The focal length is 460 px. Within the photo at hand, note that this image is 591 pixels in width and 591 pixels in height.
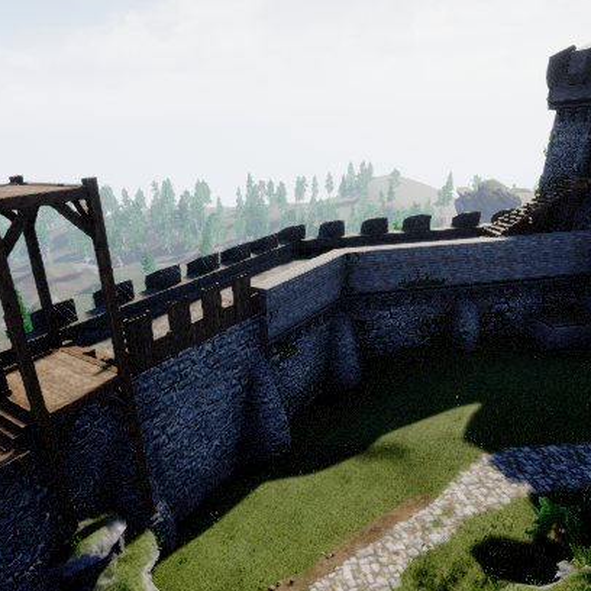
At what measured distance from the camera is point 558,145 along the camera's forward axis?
3574 centimetres

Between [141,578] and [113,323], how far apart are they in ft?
28.0

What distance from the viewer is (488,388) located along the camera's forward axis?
26.6 metres

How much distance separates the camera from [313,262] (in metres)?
26.2

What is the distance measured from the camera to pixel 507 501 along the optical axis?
58.4 feet

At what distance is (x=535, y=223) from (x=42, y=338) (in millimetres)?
32588

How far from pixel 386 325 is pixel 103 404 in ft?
66.4

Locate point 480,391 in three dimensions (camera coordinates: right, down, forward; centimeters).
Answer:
(1002, 551, 2633)

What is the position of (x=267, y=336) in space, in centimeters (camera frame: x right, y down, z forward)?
(-148, 214, 2261)

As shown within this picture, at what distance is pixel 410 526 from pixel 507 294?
20243 millimetres

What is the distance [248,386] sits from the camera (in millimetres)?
22649

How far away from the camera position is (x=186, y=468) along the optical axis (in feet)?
63.9

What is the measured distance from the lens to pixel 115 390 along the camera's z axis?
15534 mm

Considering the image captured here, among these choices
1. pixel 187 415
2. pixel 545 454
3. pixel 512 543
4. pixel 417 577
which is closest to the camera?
pixel 417 577

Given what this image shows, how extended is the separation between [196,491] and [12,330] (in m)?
12.8

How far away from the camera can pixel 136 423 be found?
15.0m

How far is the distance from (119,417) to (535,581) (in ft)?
47.9

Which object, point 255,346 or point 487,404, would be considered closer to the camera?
point 255,346

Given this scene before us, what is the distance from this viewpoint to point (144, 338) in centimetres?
1634

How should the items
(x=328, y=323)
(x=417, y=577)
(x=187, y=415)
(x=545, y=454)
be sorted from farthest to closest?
(x=328, y=323) > (x=545, y=454) > (x=187, y=415) > (x=417, y=577)

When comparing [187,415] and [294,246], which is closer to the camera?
[187,415]

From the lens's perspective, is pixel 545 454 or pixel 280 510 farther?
pixel 545 454

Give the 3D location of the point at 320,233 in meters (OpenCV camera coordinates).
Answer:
(1.53, -3.96, 33.19)
